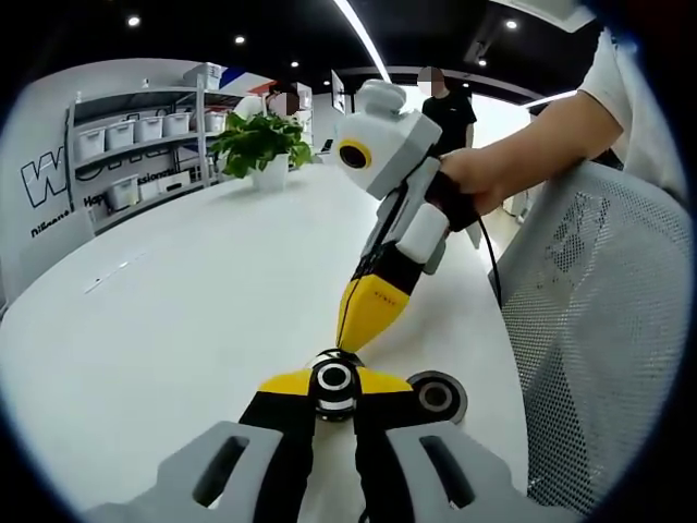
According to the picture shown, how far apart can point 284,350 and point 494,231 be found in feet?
10.479

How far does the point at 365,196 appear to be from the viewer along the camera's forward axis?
61.2 centimetres

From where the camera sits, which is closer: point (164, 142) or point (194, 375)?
point (194, 375)

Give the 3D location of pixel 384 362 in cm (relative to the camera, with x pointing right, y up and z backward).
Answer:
(2.9, -6.8, -15.3)

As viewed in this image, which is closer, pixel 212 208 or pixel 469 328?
pixel 469 328

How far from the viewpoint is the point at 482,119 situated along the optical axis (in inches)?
152.58

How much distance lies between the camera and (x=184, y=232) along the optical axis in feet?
1.360

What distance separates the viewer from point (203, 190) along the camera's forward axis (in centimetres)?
101.5

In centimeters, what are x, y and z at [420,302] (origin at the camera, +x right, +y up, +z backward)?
(7.3, -3.4, -21.1)

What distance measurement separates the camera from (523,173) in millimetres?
154

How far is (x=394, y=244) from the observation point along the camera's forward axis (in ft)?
0.423

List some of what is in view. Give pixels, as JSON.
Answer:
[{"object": "black rubber ring", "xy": [334, 374]}]

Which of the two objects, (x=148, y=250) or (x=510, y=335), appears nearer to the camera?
(x=510, y=335)

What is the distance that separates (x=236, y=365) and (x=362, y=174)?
0.579 ft

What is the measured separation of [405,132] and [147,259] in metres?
0.441

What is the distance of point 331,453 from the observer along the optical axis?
0.309 ft

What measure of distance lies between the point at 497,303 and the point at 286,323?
20.9cm

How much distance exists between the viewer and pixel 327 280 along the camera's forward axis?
247 millimetres
